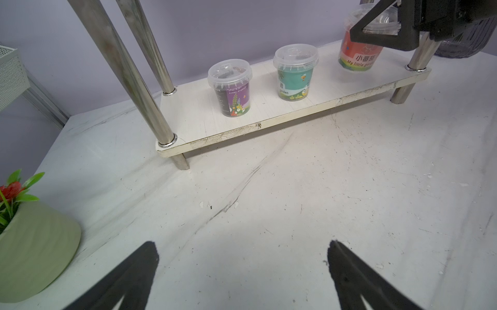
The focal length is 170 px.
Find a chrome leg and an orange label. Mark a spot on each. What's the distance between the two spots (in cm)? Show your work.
Chrome leg: pixel (428, 45), depth ≈ 28.7 cm
Orange label: pixel (358, 54), depth ≈ 25.8 cm
Offset in the image plane ≈ 13.9 cm
Depth offset = 28.7 − 25.8 = 2.9 cm
Total distance = √(offset in the image plane² + depth offset²) = √(13.9² + 2.9²) = 14.2 cm
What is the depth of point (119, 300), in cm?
6.8
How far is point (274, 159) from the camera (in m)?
0.311
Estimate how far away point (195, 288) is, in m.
0.204
